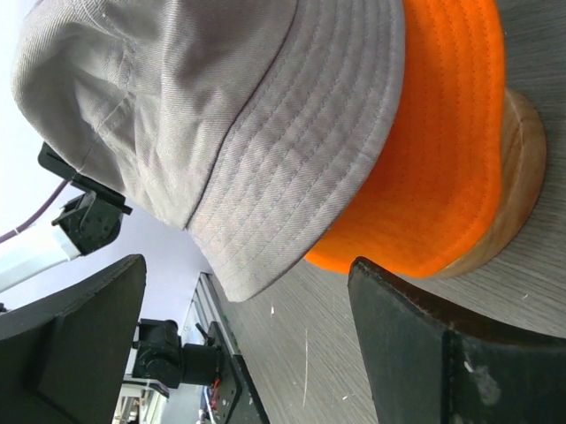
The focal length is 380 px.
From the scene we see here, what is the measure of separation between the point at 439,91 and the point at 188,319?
82.8 cm

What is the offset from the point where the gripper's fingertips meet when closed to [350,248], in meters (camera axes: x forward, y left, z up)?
(0.073, -0.053, -0.001)

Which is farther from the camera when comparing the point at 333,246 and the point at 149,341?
the point at 149,341

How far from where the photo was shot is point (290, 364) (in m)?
0.442

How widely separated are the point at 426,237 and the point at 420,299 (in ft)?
0.333

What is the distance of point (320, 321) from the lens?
16.17 inches

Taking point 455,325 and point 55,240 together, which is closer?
point 455,325

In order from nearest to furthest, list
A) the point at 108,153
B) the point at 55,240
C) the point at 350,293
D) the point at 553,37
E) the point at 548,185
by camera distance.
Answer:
the point at 350,293 → the point at 108,153 → the point at 548,185 → the point at 553,37 → the point at 55,240

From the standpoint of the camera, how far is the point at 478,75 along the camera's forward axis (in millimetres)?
186

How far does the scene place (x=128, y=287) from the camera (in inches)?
4.88

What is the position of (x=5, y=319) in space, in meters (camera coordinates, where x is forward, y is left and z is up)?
(0.080, 0.062, -0.024)

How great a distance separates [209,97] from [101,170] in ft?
0.384

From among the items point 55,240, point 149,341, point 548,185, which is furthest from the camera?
point 149,341

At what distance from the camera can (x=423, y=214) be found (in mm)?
193

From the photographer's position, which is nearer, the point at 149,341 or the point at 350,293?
the point at 350,293

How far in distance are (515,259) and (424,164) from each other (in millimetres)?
103

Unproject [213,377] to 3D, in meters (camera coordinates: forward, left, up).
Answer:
(0.602, 0.112, -0.267)

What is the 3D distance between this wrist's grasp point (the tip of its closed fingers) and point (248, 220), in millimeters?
18

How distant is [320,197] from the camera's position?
138 mm

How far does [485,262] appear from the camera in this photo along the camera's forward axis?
0.845 ft

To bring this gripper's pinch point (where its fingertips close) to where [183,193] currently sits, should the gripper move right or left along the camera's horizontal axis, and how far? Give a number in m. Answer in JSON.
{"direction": "left", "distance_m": 0.031}

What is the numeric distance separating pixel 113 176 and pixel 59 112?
47 millimetres

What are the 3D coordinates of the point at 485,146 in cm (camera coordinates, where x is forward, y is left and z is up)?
(18.4, -9.3, 3.0)

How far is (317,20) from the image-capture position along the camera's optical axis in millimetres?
170

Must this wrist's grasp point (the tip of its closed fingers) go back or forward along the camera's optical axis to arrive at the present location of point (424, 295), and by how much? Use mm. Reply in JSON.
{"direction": "back", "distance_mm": 45}

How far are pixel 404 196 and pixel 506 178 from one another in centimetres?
8.3

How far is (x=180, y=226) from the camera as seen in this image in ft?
0.652
